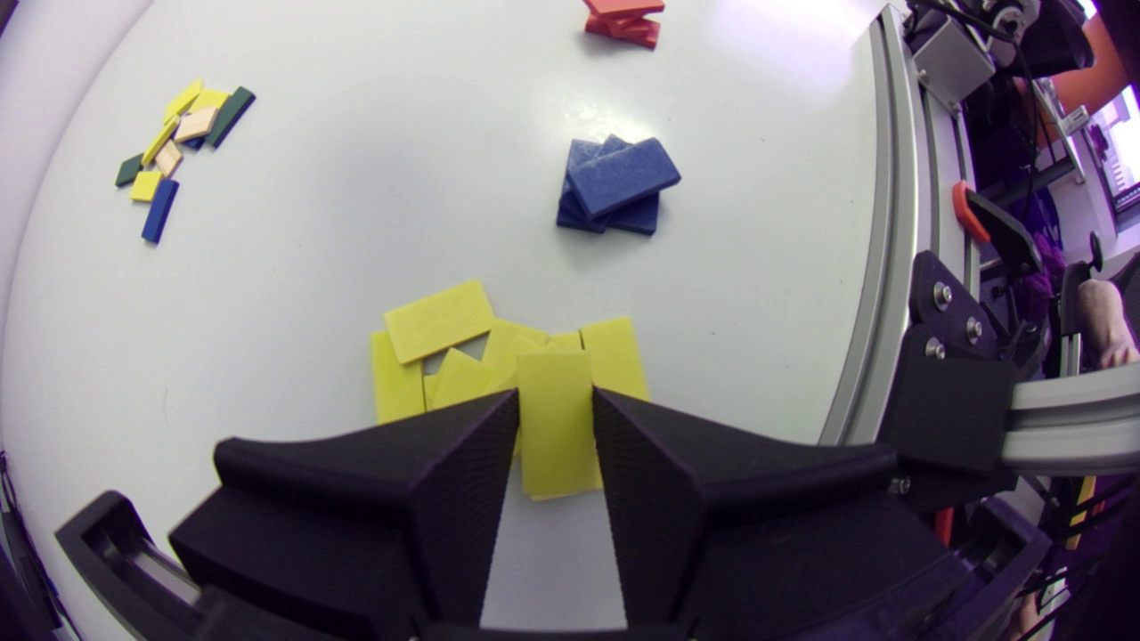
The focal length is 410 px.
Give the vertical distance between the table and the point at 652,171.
~2.0 centimeters.
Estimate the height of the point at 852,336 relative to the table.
~0.0 centimeters.
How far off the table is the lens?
~16.2 centimeters.
